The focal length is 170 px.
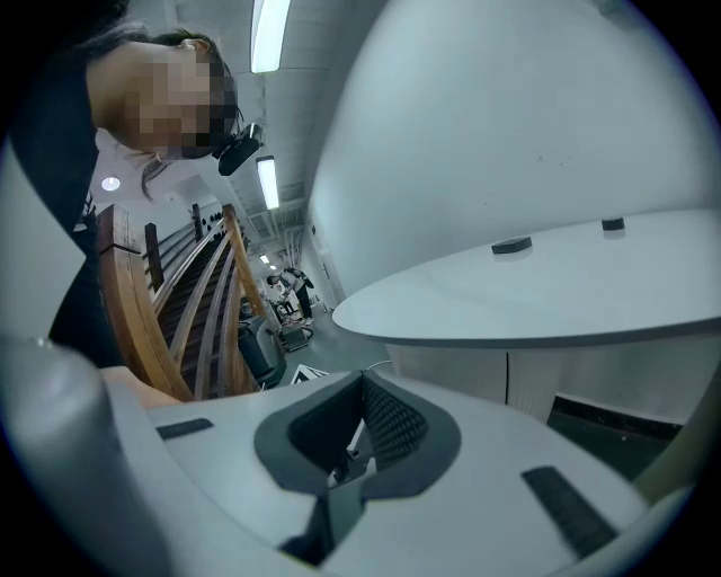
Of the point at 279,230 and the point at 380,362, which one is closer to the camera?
the point at 380,362

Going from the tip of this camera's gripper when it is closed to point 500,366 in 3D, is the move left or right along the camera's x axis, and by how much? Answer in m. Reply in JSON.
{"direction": "right", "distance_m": 0.186}

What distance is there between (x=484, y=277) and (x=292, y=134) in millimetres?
2477

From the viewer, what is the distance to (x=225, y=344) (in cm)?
107.0

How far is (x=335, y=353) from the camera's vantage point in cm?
198.5

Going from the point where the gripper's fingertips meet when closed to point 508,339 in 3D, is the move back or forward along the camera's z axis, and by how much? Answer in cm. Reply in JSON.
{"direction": "back", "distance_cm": 1.8}

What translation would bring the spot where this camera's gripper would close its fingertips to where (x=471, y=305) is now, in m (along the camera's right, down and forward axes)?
(0.116, -0.034, 0.049)

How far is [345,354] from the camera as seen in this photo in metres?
1.87

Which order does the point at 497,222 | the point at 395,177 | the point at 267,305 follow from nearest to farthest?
1. the point at 497,222
2. the point at 395,177
3. the point at 267,305

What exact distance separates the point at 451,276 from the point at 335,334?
2488 mm

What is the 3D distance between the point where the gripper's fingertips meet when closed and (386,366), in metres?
1.46

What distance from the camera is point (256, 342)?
1505mm

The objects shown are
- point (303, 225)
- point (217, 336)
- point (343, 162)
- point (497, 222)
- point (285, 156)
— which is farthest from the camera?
point (303, 225)

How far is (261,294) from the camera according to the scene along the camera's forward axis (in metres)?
2.61

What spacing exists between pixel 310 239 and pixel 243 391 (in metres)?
3.09

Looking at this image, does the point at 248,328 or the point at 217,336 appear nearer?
the point at 217,336

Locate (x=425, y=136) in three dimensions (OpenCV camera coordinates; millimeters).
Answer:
(289, -701, 620)

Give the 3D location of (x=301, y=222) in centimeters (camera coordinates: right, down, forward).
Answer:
(-144.4, -149.8, 371.2)

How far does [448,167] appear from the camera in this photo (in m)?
0.60

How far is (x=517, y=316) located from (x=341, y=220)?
1889 millimetres

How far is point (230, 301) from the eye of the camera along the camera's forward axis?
147.7cm

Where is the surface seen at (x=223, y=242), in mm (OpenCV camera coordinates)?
(-1508, -475, 1513)

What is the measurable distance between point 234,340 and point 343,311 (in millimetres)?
1500

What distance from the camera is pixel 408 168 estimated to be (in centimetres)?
79.7

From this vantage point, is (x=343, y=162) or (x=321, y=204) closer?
(x=343, y=162)

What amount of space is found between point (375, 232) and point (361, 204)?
28.6cm

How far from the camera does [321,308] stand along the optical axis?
4528mm
